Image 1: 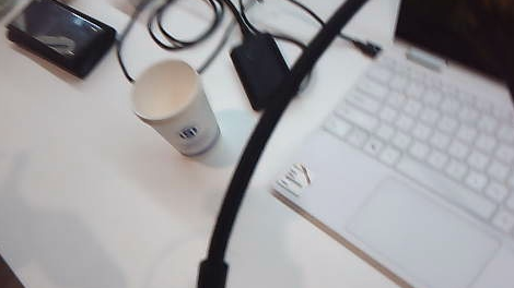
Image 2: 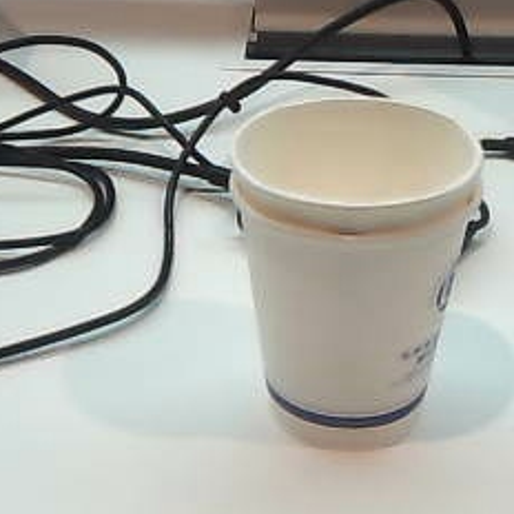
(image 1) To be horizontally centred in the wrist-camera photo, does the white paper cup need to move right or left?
right

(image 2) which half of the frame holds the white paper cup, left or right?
right

